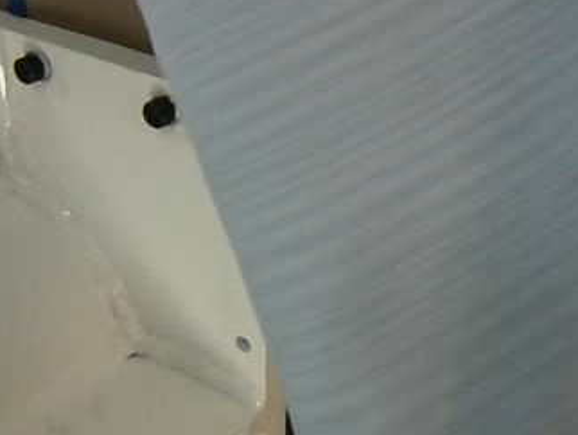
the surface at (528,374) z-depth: 18.3 cm
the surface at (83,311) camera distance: 37.7 cm
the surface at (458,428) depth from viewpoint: 17.2 cm
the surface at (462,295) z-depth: 18.9 cm
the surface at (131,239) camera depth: 35.3 cm
